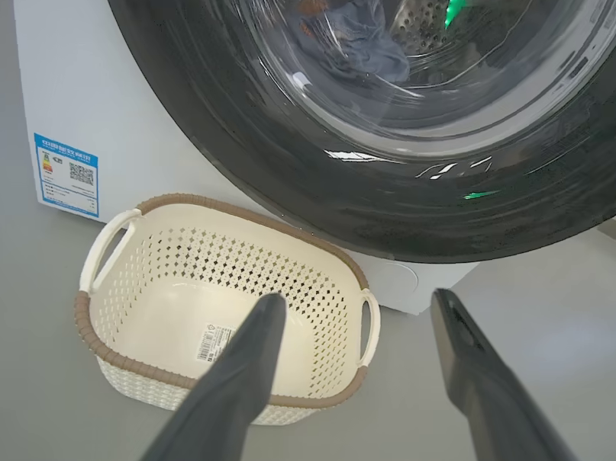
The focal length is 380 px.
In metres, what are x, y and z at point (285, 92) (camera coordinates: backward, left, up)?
(-0.372, 0.020, 0.133)

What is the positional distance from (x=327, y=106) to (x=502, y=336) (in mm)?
618

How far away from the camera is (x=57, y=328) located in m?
0.46

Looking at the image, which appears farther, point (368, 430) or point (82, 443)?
point (368, 430)

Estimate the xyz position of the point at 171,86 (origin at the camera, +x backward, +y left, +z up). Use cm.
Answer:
(-35.3, 11.8, 12.7)

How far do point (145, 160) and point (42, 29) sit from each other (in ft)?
0.48

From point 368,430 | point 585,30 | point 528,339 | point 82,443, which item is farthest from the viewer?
point 528,339

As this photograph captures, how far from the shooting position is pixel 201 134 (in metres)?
0.37

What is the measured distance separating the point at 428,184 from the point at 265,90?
7.24 inches

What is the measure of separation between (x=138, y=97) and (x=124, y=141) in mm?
62

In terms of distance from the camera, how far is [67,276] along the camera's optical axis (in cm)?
50.7

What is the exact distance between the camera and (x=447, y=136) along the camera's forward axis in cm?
38.4

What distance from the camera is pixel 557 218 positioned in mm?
306

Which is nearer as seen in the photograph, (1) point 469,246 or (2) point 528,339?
(1) point 469,246

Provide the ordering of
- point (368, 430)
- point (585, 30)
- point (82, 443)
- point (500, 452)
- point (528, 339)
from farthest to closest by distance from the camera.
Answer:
point (528, 339) > point (368, 430) > point (82, 443) > point (585, 30) > point (500, 452)

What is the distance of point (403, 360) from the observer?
0.59m

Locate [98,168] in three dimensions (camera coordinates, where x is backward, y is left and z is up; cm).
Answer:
(-47.5, 23.9, 7.1)

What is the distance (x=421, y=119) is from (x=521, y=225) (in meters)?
0.16

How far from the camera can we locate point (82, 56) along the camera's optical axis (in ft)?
1.25

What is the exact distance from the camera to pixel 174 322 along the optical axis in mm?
514

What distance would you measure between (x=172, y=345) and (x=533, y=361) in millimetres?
677

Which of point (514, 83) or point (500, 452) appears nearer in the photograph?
point (500, 452)

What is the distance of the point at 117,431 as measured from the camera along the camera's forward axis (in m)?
0.42
